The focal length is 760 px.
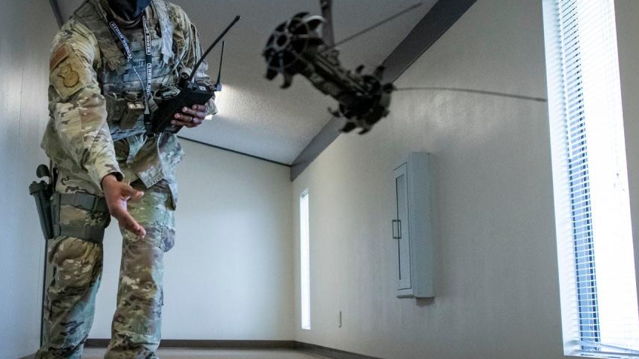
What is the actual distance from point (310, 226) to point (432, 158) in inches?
145

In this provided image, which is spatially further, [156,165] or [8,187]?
[8,187]

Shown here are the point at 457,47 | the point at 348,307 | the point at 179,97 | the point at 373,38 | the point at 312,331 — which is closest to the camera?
the point at 179,97

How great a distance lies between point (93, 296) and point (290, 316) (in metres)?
6.44

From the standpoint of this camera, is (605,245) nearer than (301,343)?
Yes

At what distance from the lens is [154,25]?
2195 millimetres

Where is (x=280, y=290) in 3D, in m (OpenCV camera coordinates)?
(-0.44, 1.27, 8.70)

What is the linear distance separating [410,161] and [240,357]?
299 centimetres

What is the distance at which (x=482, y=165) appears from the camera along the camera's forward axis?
307cm

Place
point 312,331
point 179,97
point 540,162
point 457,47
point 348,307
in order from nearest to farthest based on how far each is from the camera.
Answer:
1. point 179,97
2. point 540,162
3. point 457,47
4. point 348,307
5. point 312,331

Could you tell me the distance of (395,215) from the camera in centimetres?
423

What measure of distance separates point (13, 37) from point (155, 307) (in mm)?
1780

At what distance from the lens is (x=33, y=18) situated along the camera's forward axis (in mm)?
3903

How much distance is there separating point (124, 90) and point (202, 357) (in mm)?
4137

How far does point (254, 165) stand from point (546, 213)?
21.7 feet

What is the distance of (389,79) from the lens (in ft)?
14.5

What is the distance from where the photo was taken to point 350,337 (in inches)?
217

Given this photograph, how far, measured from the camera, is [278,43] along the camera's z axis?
76 cm

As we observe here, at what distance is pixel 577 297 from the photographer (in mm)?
2380

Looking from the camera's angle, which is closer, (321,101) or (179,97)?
(179,97)

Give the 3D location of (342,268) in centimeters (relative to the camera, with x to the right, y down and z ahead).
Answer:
(18, 69, 587)

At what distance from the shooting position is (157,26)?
2.20 metres

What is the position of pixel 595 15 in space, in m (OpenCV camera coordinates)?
(0.84, -0.50, 2.32)
